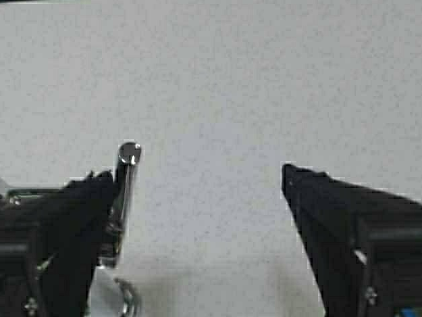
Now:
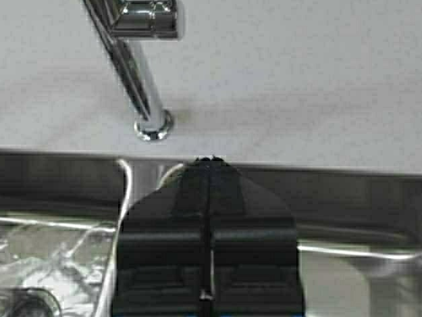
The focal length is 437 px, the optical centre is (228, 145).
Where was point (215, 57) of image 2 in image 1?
[150, 193]
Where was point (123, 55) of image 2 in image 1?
out of view
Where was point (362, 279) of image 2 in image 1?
out of view
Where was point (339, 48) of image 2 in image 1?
[331, 163]
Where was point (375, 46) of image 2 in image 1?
[384, 155]
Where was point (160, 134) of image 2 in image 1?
out of view
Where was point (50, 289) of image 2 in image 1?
out of view
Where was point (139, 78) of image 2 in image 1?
out of view
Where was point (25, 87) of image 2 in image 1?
out of view
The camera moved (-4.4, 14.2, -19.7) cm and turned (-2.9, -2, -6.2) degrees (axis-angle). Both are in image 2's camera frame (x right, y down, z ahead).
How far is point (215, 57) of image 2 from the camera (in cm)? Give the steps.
Match in image 1: (150, 193)
Lens distortion: small
Without the rotation = (150, 193) rotated by (2.9, 2, 6.2) degrees = (162, 163)
Parallax in y = 163 - 57 = 106 px
Pixels from centre = 163 - 145 = 18 px
Depth = (focal length * move down - pixels from centre * move ahead) / parallax = (437 * 14.2 - 18 * (-19.7)) / 106 = (6205.4 - (-354.6)) / 106 = 6560 / 106 = 61.9 cm
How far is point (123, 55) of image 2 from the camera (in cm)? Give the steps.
Match in image 1: out of view, so can't triangulate
Estimated depth: about 44.1 cm
